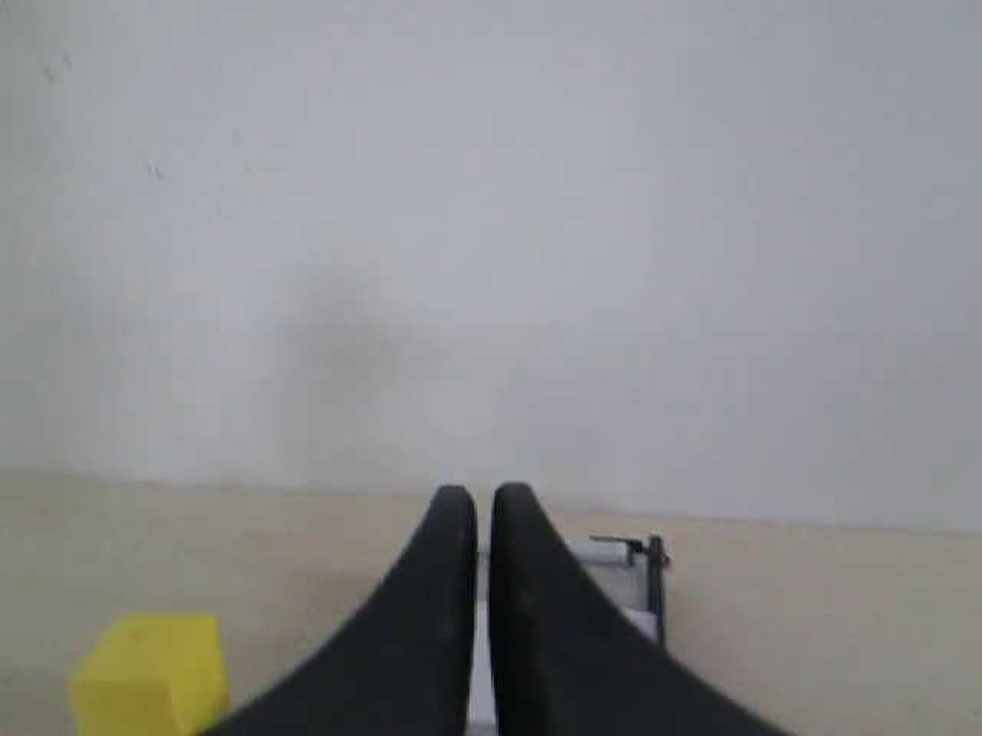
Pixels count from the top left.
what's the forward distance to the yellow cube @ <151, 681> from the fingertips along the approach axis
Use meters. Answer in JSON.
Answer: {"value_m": 0.232}
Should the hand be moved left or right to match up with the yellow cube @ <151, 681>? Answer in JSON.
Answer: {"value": "left"}
